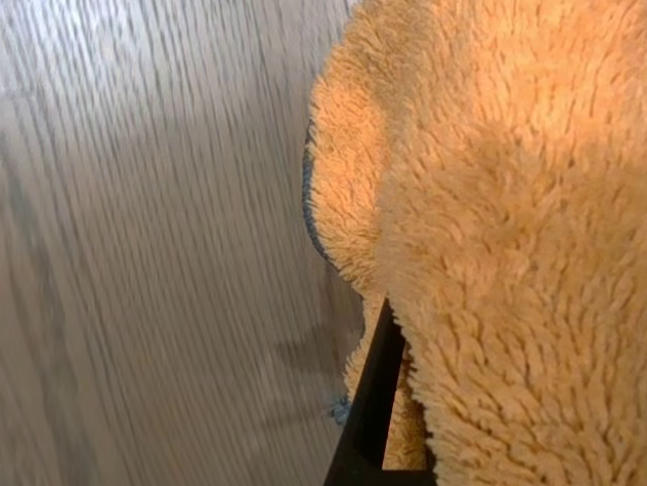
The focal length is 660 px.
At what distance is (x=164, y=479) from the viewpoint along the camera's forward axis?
43.2 centimetres

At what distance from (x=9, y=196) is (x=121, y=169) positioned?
0.066 m

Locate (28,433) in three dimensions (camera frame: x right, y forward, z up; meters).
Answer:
(-0.181, 0.437, -0.119)

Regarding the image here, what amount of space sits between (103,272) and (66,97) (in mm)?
100

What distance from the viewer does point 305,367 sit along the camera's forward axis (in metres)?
0.412

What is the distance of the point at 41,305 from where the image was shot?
0.423 metres

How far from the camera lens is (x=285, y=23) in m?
0.381

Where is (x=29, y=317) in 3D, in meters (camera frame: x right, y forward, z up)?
(-0.173, 0.425, -0.046)

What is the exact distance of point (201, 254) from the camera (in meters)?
0.409

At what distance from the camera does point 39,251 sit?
0.418 m

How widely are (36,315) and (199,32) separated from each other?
0.193m

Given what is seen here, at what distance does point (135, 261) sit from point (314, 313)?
0.109m

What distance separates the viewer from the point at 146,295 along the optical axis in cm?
41.6

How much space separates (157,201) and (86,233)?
4.6 centimetres

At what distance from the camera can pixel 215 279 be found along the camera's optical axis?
1.345 feet

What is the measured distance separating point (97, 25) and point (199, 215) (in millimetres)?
115

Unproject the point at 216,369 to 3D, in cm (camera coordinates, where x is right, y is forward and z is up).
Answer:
(-6.4, 41.8, -7.9)

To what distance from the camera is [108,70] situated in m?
0.398
